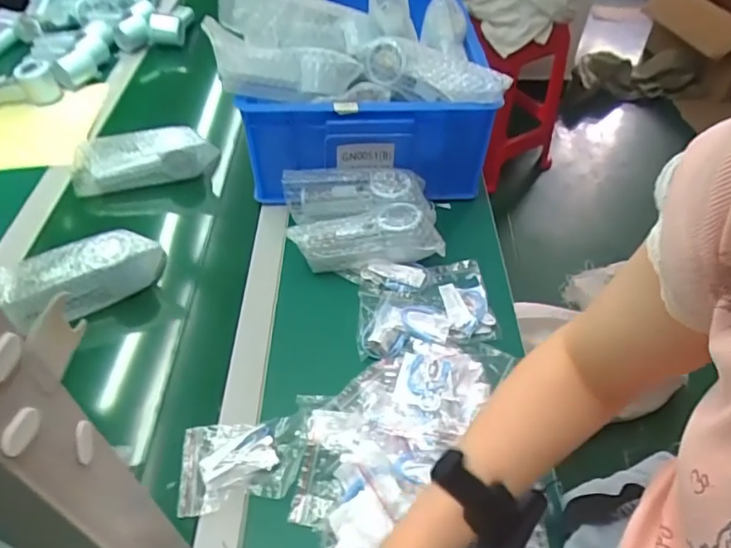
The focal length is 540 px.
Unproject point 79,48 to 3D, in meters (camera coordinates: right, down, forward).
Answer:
(-0.526, -0.415, 0.990)

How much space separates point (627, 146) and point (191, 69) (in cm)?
212.1

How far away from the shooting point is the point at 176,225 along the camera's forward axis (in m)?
0.908

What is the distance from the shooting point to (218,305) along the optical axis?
107.9 centimetres

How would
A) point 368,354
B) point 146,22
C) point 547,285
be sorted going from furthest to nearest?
1. point 547,285
2. point 146,22
3. point 368,354

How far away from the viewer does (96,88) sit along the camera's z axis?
0.973 meters

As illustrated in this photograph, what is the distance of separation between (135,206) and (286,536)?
1.872 ft

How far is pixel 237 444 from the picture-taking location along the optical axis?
534 millimetres

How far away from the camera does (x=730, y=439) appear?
7.91 inches

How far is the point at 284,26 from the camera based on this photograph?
0.691 m

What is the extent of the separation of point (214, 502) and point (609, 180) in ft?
7.073

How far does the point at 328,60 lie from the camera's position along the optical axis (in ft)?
2.213

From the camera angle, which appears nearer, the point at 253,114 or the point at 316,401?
the point at 316,401

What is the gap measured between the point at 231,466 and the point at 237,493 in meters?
0.026

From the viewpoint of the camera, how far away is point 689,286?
241mm

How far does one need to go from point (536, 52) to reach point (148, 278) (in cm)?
158.5

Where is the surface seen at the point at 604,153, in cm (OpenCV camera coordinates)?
(106.7, -53.8, 240.6)

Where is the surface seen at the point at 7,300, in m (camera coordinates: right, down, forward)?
(-0.401, 0.029, 0.603)

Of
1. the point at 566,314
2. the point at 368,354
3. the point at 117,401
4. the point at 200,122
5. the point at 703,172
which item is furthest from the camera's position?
the point at 566,314

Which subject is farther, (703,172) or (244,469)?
(244,469)

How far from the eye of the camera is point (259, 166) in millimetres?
738

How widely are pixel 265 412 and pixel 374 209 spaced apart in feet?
1.149

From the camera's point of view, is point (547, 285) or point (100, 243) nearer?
point (100, 243)
